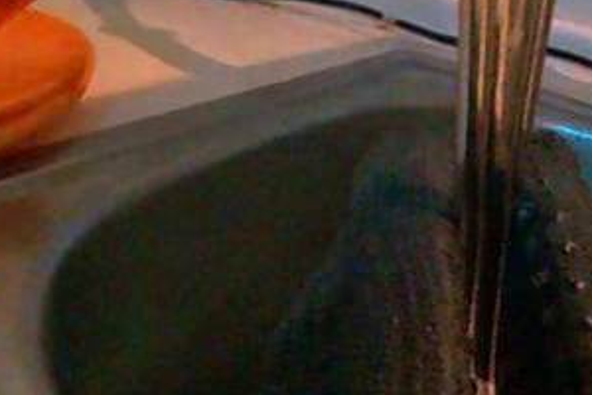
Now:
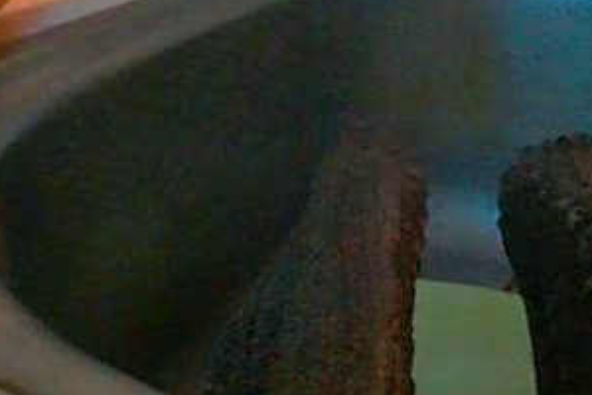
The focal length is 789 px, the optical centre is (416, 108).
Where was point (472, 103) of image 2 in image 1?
hidden
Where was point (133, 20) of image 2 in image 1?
[194, 126]
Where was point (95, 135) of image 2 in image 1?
[147, 240]
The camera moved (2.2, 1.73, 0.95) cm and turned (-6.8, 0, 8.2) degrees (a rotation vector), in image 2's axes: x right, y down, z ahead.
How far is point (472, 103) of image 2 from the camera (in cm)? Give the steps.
In image 1: hidden, so can't triangulate
Estimated depth ≈ 46.0 cm
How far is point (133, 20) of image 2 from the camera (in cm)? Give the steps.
In image 1: (194, 126)
Lens distortion: small
Without the rotation = (194, 126) rotated by (6.8, 0, -8.2) degrees = (192, 64)
Disparity in x = 192 − 133 = 59 px
Pixels from centre = 192 − 416 = -224 px
Depth = (focal length × move right − pixels from centre × move ahead) / disparity = (789 × 2.2 − (-224) × 0.95) / 59 = (1735.8 − (-212.8)) / 59 = 1948.6 / 59 = 33.0 cm
